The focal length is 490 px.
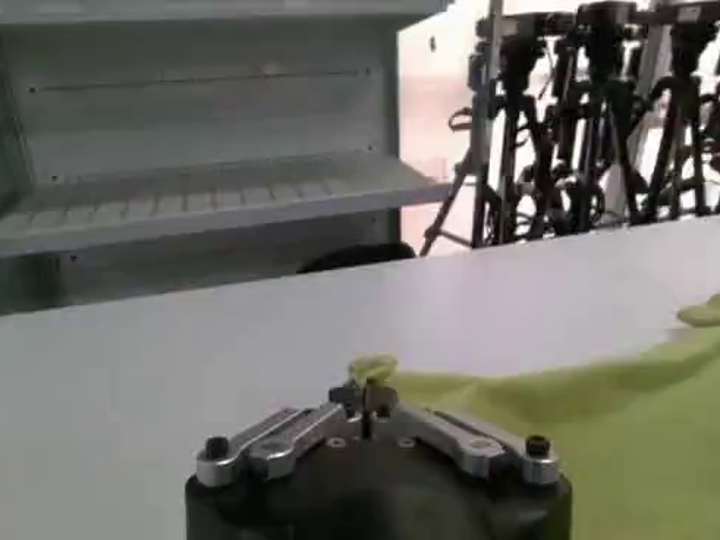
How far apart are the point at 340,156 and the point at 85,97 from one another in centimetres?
61.4

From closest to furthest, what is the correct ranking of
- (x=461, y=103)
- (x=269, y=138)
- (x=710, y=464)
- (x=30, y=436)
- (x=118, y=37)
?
(x=710, y=464), (x=30, y=436), (x=118, y=37), (x=269, y=138), (x=461, y=103)

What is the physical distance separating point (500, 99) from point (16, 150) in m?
1.131

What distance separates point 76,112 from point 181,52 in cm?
27.5

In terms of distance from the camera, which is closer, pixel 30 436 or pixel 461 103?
pixel 30 436

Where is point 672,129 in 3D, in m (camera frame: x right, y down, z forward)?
(0.858, -0.385, 1.379)

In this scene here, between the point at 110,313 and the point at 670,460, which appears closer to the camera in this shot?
the point at 670,460

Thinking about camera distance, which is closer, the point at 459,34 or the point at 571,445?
the point at 571,445

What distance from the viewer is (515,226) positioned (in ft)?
4.048

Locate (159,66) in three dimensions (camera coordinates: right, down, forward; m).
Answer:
(-0.465, -0.468, 1.092)

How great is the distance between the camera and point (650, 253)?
52.3cm

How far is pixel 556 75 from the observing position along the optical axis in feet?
3.400

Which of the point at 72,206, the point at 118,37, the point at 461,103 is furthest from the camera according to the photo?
the point at 461,103

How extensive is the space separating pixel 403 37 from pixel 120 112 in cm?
73.3

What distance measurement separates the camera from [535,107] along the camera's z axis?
1150 millimetres

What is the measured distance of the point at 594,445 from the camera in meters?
0.261

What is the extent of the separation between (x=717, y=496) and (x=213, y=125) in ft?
3.845

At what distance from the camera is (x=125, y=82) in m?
1.081

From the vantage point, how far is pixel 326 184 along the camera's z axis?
104.3cm

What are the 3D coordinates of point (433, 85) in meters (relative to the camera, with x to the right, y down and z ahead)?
(0.198, -0.503, 1.342)

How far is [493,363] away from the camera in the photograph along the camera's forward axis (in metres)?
0.347

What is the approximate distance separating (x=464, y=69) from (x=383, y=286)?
1.096 m

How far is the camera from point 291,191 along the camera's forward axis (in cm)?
99.4
